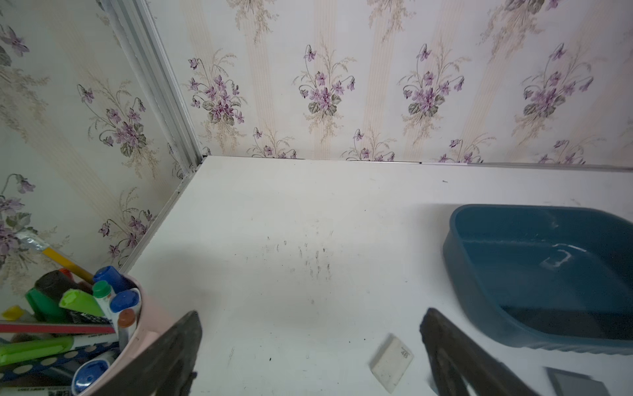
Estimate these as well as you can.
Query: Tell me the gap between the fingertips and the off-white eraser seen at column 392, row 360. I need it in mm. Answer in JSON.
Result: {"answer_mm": 214}
